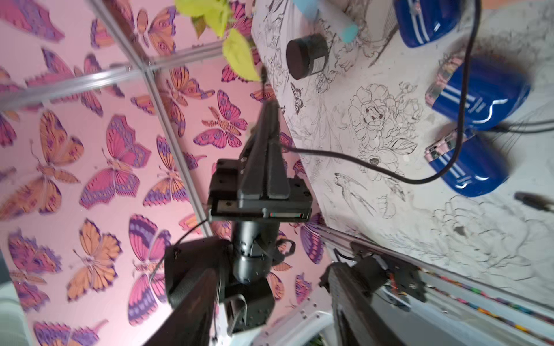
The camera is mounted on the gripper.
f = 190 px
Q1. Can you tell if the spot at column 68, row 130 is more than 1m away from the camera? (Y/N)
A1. N

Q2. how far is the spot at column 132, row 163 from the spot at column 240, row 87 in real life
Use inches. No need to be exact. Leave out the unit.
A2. 18

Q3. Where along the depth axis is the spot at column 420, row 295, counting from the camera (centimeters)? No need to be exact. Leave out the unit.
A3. 38

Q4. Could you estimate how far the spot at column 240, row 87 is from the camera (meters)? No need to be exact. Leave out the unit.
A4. 0.77

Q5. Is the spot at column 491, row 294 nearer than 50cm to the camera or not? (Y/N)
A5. Y

